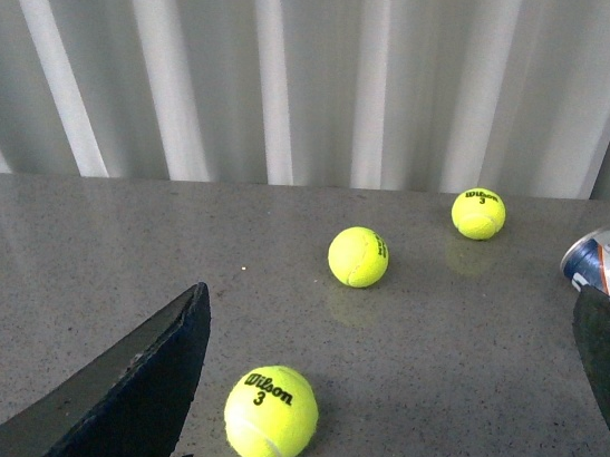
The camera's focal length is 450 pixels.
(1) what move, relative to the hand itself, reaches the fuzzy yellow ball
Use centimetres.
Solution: Left by 6.0 cm, down by 20.3 cm and forward by 11.3 cm
